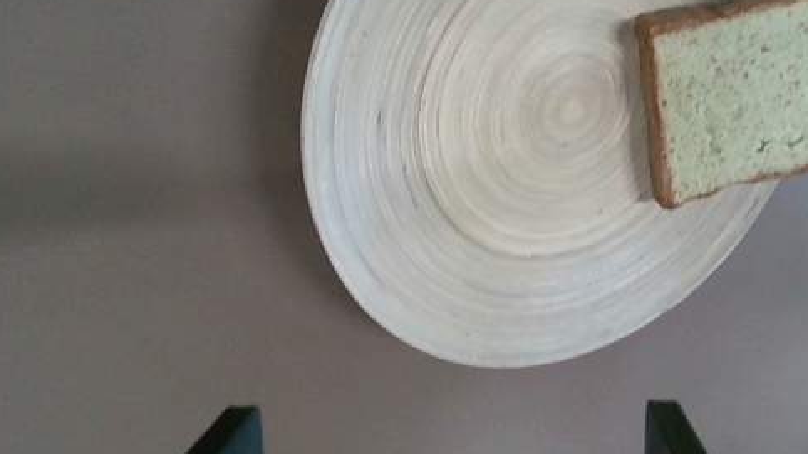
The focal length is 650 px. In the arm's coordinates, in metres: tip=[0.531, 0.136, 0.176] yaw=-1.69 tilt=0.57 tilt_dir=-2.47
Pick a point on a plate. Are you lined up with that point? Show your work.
Plate: at (490, 221)
Spot straight below the gripper: (333, 179)
Error right in the image ≈ 0.082 m
Error up in the image ≈ -0.057 m
Image right, in the arm's axes = (cos(yaw), sin(yaw)) = (cos(-1.69), sin(-1.69)) = (-0.119, -0.993)
Image up, in the arm's axes = (-sin(yaw), cos(yaw)) = (0.993, -0.119)
Move = error right × image right + error up × image up = 0.082 × (-0.119, -0.993) + (-0.057) × (0.993, -0.119) = (-0.066, -0.075) m
New position = tip + move = (0.531, 0.136) + (-0.066, -0.075) = (0.465, 0.061) m
Length of the move = √((-0.066)² + (-0.075)²) = 0.100 m
Lined up (within 0.02 m)? 0.100 ≥ 0.02, so no
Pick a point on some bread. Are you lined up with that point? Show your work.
Bread: at (766, 84)
Spot straight below the gripper: (333, 179)
Error right in the image ≈ 0.239 m
Error up in the image ≈ 0.005 m
Image right, in the arm's axes = (cos(yaw), sin(yaw)) = (cos(-1.69), sin(-1.69)) = (-0.119, -0.993)
Image up, in the arm's axes = (-sin(yaw), cos(yaw)) = (0.993, -0.119)
Move = error right × image right + error up × image up = 0.239 × (-0.119, -0.993) + 0.005 × (0.993, -0.119) = (-0.023, -0.238) m
New position = tip + move = (0.531, 0.136) + (-0.023, -0.238) = (0.508, -0.102) m
Length of the move = √((-0.023)² + (-0.238)²) = 0.239 m
Lined up (within 0.02 m)? 0.239 ≥ 0.02, so no
